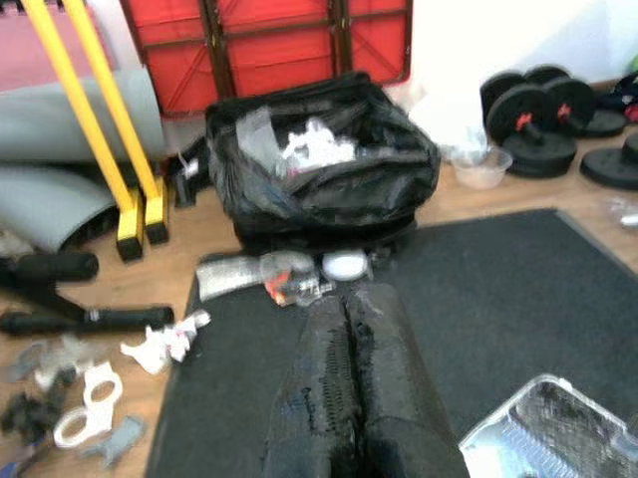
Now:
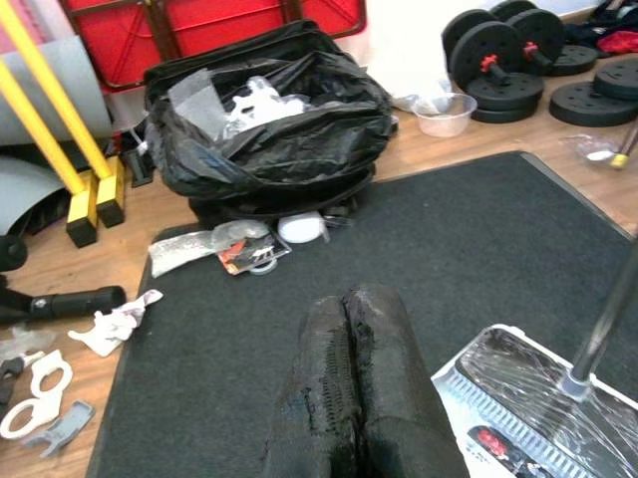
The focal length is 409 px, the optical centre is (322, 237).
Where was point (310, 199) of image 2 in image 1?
[357, 239]
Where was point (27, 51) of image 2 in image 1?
[102, 77]
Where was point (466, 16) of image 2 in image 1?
[503, 78]
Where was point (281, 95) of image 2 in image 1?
[335, 138]
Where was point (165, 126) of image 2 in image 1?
[229, 160]
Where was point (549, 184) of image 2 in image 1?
[584, 244]
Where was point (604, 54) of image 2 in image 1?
[631, 123]
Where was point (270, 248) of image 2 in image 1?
[316, 282]
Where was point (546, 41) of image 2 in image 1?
[578, 106]
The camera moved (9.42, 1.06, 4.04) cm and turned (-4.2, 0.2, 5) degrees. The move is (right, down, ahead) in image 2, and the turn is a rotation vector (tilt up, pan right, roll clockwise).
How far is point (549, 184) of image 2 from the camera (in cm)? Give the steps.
In image 1: (584, 244)
Lens distortion: small
Without the rotation = (584, 244) rotated by (4.2, -0.2, -5) degrees = (581, 191)
Disparity in x = 581 - 549 = 32 px
Pixels from centre = 581 - 322 = 259 px
Depth = (focal length * move right - pixels from centre * move ahead) / disparity = (409 * 9.42 - 259 * 4.04) / 32 = (3852.78 - 1046.36) / 32 = 2806.42 / 32 = 87.7 cm
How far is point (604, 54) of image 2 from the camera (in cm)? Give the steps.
In image 1: (631, 123)
Lens distortion: small
Without the rotation = (631, 123) rotated by (4.2, -0.2, -5) degrees = (624, 63)
Disparity in x = 624 - 604 = 20 px
Pixels from centre = 624 - 322 = 302 px
Depth = (focal length * move right - pixels from centre * move ahead) / disparity = (409 * 9.42 - 302 * 4.04) / 20 = (3852.78 - 1220.08) / 20 = 2632.7 / 20 = 131.6 cm
